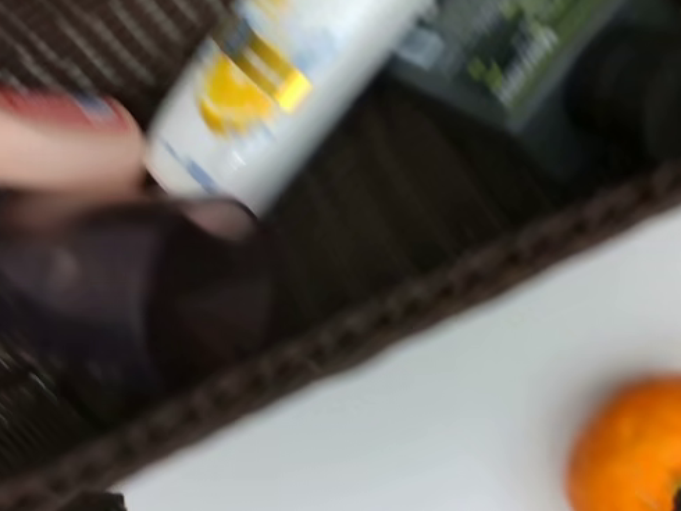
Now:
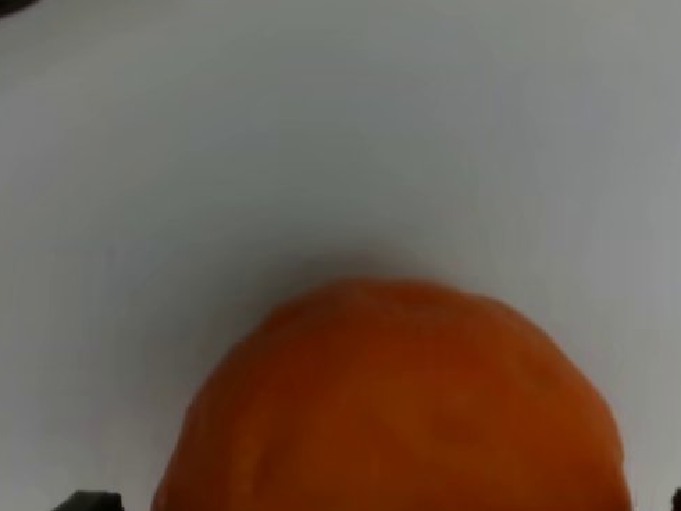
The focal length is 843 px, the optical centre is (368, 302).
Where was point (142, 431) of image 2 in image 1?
[540, 470]
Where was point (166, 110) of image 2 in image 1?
[547, 322]
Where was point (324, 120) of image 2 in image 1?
[620, 323]
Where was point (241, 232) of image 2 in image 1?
[583, 375]
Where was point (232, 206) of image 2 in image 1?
[579, 363]
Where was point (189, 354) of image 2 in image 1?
[561, 433]
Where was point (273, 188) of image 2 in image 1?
[597, 355]
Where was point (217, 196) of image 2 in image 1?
[571, 359]
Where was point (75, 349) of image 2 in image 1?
[509, 431]
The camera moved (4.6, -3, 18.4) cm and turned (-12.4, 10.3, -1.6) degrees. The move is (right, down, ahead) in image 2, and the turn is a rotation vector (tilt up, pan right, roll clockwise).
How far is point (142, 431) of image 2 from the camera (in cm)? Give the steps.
Same point in image 1: (540, 470)
Lens distortion: small
Without the rotation = (540, 470) rotated by (12.4, -10.3, 1.6) degrees = (382, 286)
Disparity in x = 382 - 142 = 240 px
Pixels from centre = 382 - 368 = 14 px
Depth = (focal length * move right - pixels from centre * move ahead) / disparity = (843 * 4.6 - 14 * 18.4) / 240 = (3877.8 - 257.6) / 240 = 3620.2 / 240 = 15.1 cm
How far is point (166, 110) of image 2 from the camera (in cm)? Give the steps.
Same point in image 1: (547, 322)
Lens distortion: small
Without the rotation = (547, 322) rotated by (12.4, -10.3, 1.6) degrees = (396, 142)
Disparity in x = 396 - 166 = 230 px
Pixels from centre = 396 - 368 = 28 px
Depth = (focal length * move right - pixels from centre * move ahead) / disparity = (843 * 4.6 - 28 * 18.4) / 230 = (3877.8 - 515.2) / 230 = 3362.6 / 230 = 14.6 cm
